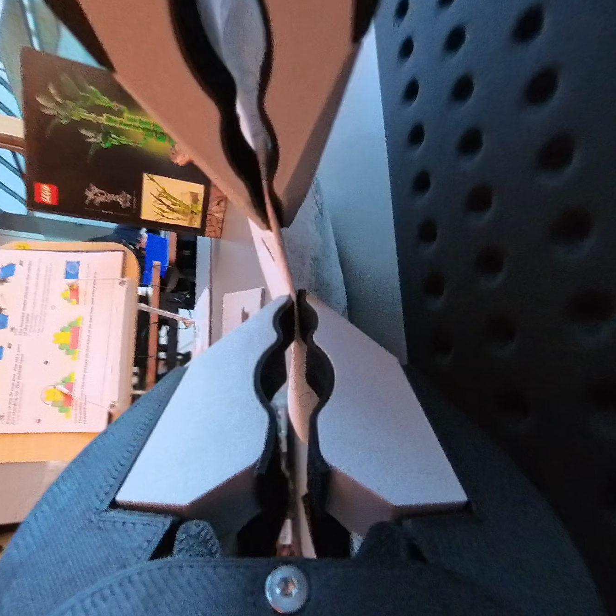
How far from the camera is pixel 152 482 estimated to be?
0.065 m

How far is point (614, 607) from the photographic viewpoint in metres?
0.079

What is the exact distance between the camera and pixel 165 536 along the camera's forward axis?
0.057 m

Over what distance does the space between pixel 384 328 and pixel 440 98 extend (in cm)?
10.3

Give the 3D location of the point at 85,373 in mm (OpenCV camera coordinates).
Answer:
(-337, 102, 548)

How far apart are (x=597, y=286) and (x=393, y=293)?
10.4 centimetres

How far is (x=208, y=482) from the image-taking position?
65 millimetres

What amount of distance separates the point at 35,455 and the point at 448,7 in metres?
0.670

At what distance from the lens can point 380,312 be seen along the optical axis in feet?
0.654

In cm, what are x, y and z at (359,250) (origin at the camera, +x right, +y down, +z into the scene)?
(3.0, -3.3, 22.5)

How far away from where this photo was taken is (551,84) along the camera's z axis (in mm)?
107

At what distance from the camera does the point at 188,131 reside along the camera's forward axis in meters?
0.104

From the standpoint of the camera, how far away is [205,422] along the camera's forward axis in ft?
0.256

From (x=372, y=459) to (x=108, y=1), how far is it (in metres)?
0.110

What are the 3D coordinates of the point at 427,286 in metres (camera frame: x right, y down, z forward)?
(0.045, -0.007, 0.143)

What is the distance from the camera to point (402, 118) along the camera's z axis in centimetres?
16.5

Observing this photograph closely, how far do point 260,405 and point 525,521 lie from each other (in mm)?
54
